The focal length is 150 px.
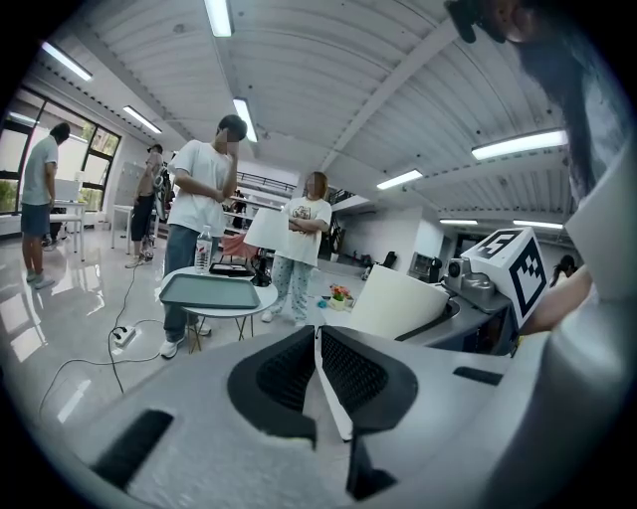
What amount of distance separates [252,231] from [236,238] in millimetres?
2010

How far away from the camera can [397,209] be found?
4.775 meters

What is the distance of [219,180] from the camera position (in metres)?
0.809

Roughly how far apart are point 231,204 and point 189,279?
367.0cm

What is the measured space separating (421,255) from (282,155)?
4.948m

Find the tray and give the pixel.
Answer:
(206, 289)

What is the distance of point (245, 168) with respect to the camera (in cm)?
381.7

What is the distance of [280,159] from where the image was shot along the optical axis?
3.639 metres

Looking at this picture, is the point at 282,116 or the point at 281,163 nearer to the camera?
the point at 282,116

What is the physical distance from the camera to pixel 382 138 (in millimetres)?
2069

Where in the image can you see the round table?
(267, 296)

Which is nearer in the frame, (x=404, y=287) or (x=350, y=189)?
(x=404, y=287)

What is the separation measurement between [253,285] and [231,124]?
101.9 cm

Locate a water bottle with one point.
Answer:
(202,249)

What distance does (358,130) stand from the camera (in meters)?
2.050

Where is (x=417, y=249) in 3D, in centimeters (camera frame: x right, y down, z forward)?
(301.6, -12.4, 412.6)

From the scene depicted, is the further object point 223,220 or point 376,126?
point 376,126

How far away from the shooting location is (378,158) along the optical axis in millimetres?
2656

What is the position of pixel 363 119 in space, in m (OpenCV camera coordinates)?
(0.622, -1.861, 1.637)

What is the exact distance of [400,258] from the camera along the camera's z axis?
14.683 feet
